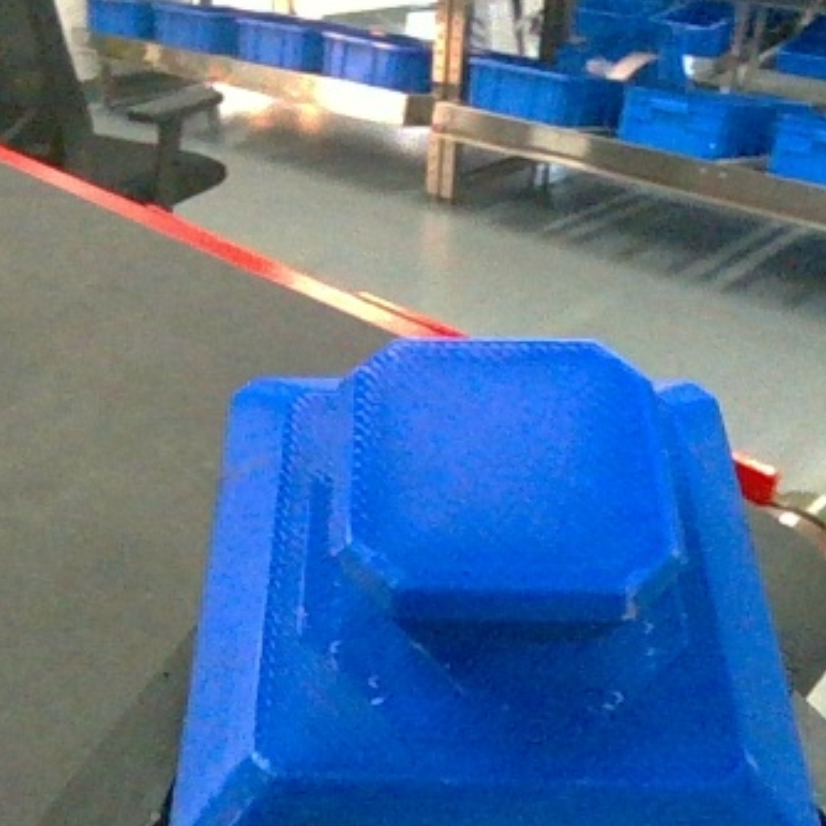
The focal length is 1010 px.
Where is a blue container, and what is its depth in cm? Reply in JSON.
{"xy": [490, 755], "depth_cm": 6.2}
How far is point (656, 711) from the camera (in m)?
0.065
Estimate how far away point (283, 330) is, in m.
0.687
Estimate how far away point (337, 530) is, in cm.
6.4
